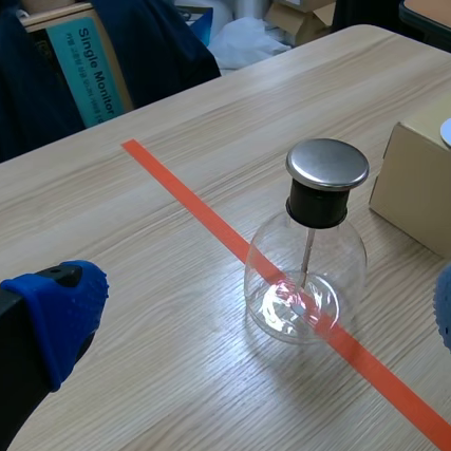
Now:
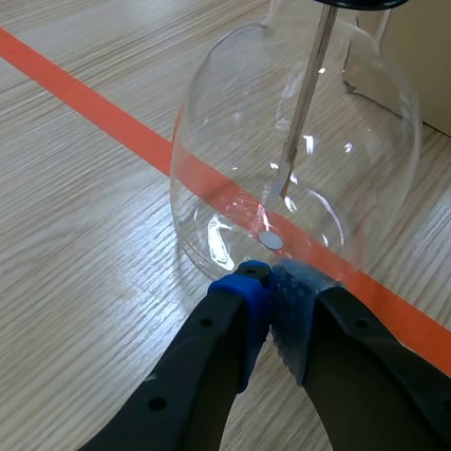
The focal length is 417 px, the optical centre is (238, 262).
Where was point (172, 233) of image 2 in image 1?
[244, 300]
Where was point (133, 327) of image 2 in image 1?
[218, 347]
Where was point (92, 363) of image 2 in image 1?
[197, 362]
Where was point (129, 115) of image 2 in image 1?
[229, 226]
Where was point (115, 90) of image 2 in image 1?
[223, 209]
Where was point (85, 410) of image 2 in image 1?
[192, 383]
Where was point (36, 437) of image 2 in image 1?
[169, 391]
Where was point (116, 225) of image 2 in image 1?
[216, 292]
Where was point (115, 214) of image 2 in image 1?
[216, 286]
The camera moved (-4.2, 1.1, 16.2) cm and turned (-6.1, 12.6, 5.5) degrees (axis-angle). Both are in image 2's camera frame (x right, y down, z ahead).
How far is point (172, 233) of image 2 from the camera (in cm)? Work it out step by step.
Same point in image 1: (244, 300)
Lens distortion: small
Without the rotation = (244, 300) rotated by (6.1, -12.6, -5.5) degrees = (153, 259)
Disparity in y = 259 − 233 = 26 px
Pixels from centre = 259 − 262 = -3 px
Depth = (focal length × move down − pixels from centre × move ahead) ÷ disparity = (417 × 1.1 − (-3) × 16.2) ÷ 26 = (458.7 − (-48.6)) ÷ 26 = 507.3 ÷ 26 = 19.5 cm
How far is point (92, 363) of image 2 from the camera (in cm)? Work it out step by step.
Same point in image 1: (197, 362)
Lens distortion: small
Without the rotation = (197, 362) rotated by (6.1, -12.6, -5.5) degrees = (111, 327)
Disparity in y = 327 − 363 = -36 px
Pixels from centre = 327 − 262 = 65 px
Depth = (focal length × move down − pixels from centre × move ahead) ÷ disparity = (417 × 1.1 − 65 × 16.2) ÷ (-36) = (458.7 − 1053) ÷ (-36) = -594.3 ÷ (-36) = 16.5 cm
